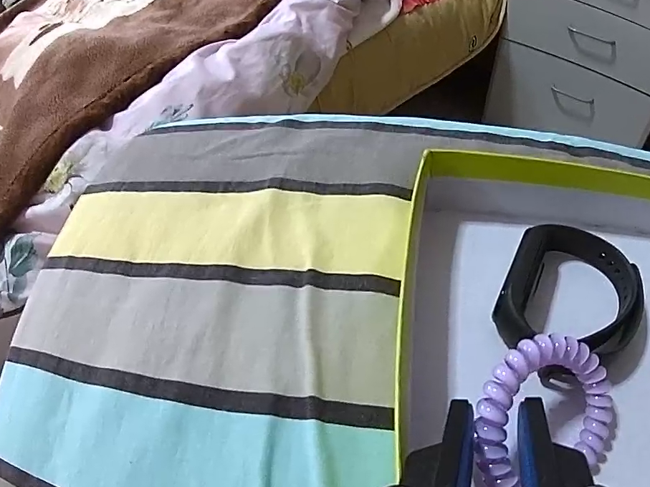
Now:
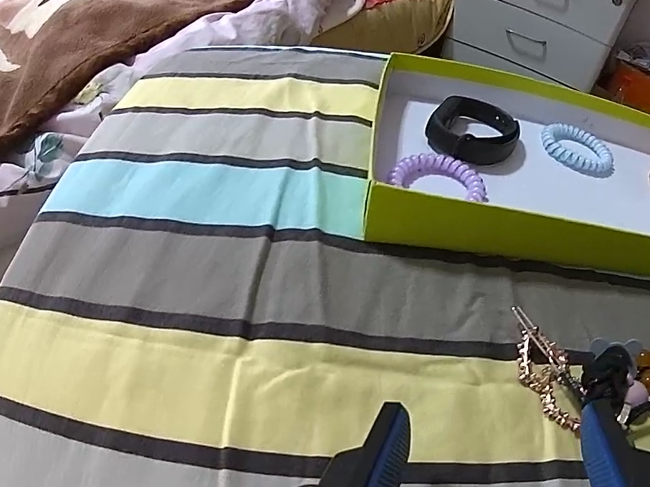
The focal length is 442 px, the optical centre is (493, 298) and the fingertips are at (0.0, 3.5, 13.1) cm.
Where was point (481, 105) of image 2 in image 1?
[579, 236]
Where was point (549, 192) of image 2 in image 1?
out of view
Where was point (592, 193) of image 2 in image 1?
out of view
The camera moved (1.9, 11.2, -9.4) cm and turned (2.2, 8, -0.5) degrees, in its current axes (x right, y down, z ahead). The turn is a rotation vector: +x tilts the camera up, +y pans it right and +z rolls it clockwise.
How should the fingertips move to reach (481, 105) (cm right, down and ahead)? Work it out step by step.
Same point in image 1: (579, 236)
Lens distortion: too large to triangulate
Depth by eye: about 28.0 cm
Right of the camera: about -0.8 cm
Down from the camera: about -13.1 cm
Offset = (right, down, depth) - fingertips = (-0.8, -13.1, 28.0) - (0.0, 3.5, 13.1) = (-0.8, -16.6, 14.9) cm
Would the fingertips close on that exact spot? no
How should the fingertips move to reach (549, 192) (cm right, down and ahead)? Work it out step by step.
Same point in image 1: out of view, so can't triangulate
Depth by eye: about 26.3 cm
Right of the camera: about 3.4 cm
Down from the camera: about -6.5 cm
Offset = (right, down, depth) - fingertips = (3.4, -6.5, 26.3) - (0.0, 3.5, 13.1) = (3.4, -10.0, 13.2) cm
Would the fingertips close on that exact spot? no
